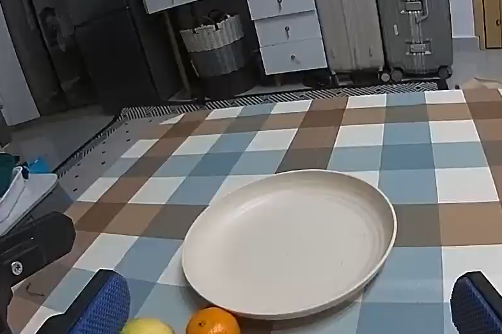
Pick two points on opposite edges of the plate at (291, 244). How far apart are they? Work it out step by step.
True size ≈ 19.3 cm
Edge pixels: (183, 266), (395, 223)
Size in pixels = √((395 - 183)² + (266 - 223)²) = 216 px
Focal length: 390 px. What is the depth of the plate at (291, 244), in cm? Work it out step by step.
Depth = focal length · true size / size in pixels = 390 · 19.3 / 216 = 34.8 cm
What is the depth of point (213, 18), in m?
2.11
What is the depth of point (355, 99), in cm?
65.1
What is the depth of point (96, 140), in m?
2.11
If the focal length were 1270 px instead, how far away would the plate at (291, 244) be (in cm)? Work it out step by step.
Depth = focal length · true size / size in pixels = 1270 · 19.3 / 216 = 113.5 cm
